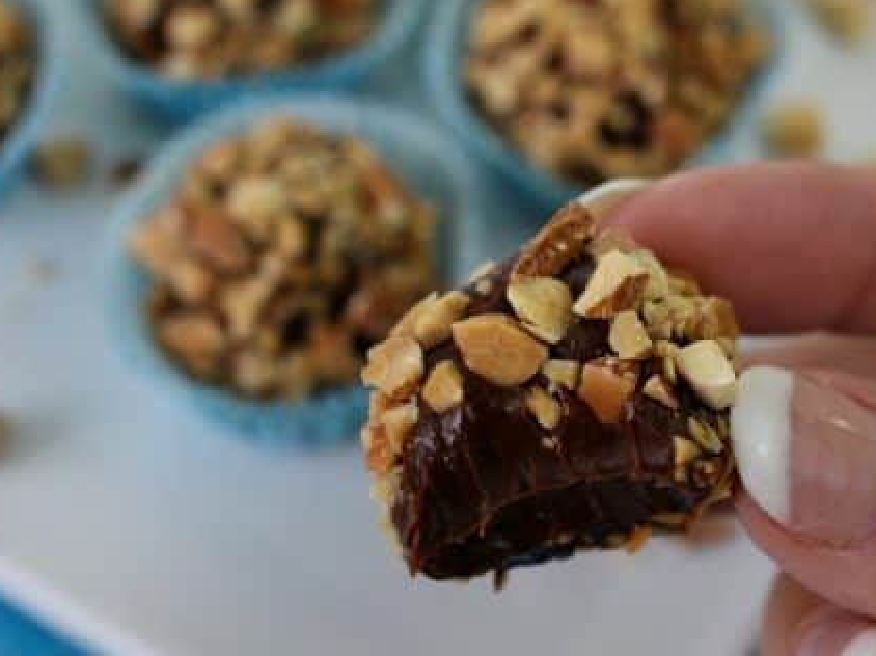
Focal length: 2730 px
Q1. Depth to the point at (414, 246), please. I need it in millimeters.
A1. 300 mm

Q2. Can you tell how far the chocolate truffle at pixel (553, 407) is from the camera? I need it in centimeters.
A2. 21.1 cm

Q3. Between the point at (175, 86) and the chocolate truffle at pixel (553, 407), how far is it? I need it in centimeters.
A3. 11.7 cm

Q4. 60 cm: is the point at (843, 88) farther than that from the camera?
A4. no

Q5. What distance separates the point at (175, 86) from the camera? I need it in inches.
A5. 12.5 in

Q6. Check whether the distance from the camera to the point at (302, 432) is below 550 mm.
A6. yes

